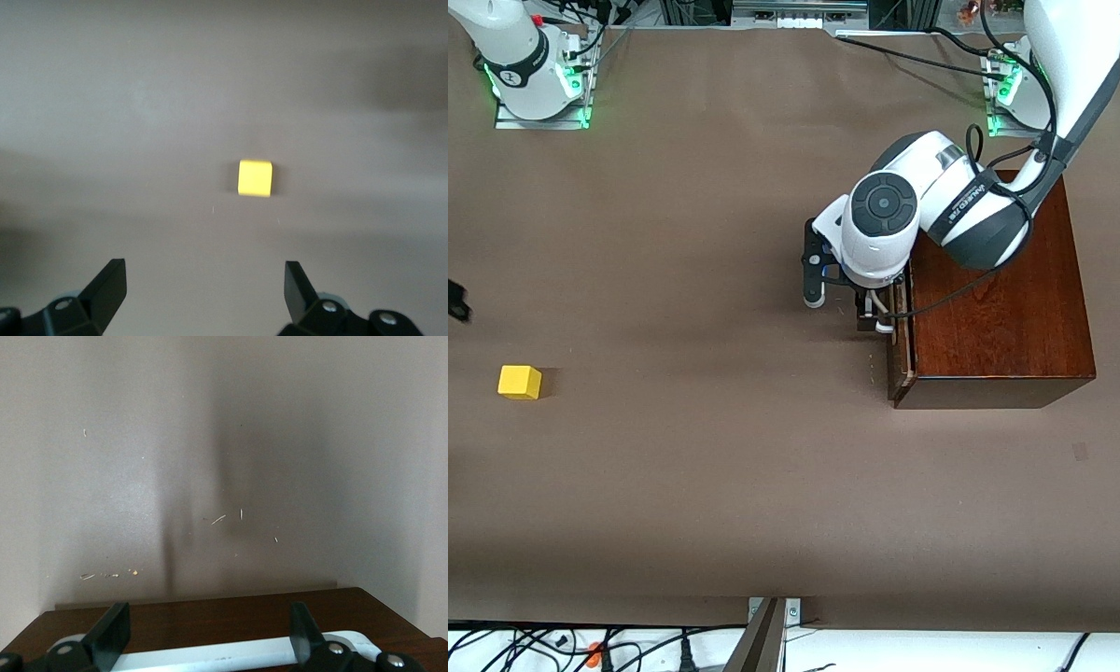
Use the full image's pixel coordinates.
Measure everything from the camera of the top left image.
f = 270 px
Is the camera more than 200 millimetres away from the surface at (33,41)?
yes

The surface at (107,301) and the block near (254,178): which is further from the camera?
the block near (254,178)

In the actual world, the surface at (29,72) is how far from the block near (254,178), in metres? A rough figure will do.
about 0.47 metres

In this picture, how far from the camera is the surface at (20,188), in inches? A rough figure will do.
about 21 inches

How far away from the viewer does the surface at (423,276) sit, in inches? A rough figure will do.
about 17 inches

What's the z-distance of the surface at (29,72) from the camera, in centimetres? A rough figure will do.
about 51 centimetres

